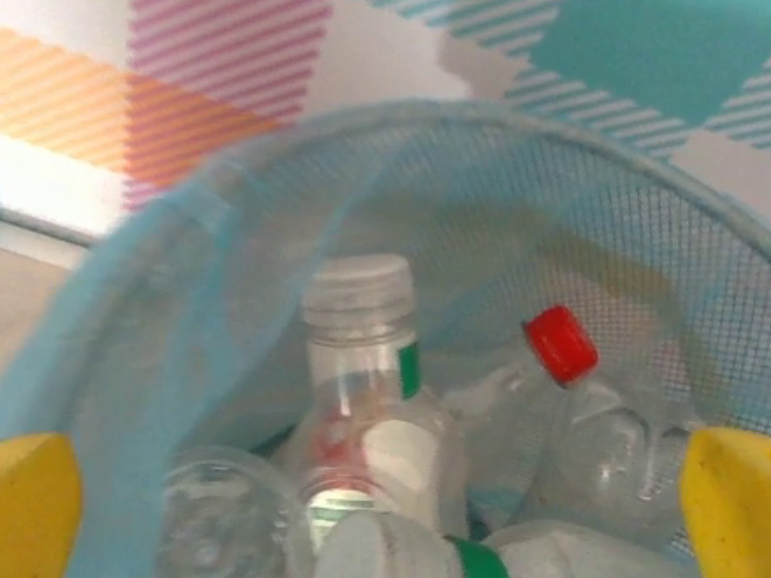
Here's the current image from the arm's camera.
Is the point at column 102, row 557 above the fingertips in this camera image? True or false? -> False.
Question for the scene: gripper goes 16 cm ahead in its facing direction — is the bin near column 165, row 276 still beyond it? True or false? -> False.
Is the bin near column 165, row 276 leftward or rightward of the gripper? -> left
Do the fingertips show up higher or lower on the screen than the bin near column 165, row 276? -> Lower.
